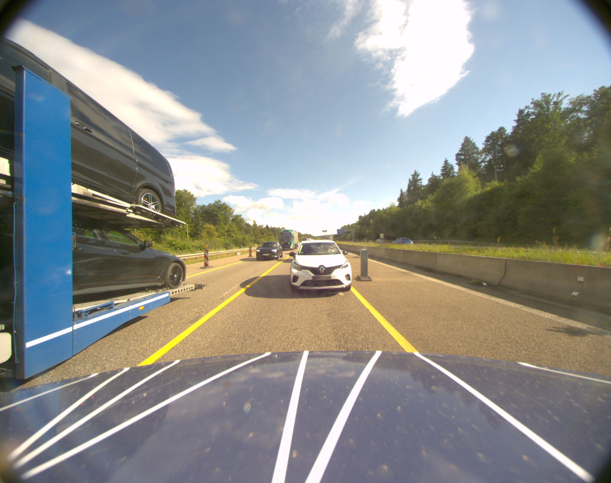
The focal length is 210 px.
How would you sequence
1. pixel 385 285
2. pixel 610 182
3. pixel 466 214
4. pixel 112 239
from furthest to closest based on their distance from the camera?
1. pixel 466 214
2. pixel 610 182
3. pixel 385 285
4. pixel 112 239

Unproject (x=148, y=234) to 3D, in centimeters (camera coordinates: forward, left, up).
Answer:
(530, 391, 23)

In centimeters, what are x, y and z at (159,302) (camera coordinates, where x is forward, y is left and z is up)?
(440, 302, -119)

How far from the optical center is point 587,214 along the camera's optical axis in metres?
21.5

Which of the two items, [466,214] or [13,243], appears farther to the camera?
[466,214]

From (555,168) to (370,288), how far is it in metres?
33.7

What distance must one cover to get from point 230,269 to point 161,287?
8985mm

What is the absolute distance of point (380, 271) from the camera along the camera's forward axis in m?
10.9

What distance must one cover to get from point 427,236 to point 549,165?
1096 inches

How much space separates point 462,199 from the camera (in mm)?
38975

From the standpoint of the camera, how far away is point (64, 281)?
2.62 metres

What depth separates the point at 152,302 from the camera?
4.33 meters

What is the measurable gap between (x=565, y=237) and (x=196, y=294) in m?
35.5

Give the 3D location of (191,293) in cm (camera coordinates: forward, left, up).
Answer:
(597, 319, -137)

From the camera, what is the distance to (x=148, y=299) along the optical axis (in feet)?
16.4

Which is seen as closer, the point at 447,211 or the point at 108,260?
the point at 108,260

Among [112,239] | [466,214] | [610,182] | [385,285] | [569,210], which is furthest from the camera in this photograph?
[466,214]

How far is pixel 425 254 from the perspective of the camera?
1091cm

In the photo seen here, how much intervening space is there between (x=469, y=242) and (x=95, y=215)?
133ft

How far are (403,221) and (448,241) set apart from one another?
25962mm

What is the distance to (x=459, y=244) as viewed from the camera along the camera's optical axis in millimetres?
34108

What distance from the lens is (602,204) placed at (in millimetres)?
20356

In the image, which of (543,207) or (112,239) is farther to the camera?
(543,207)
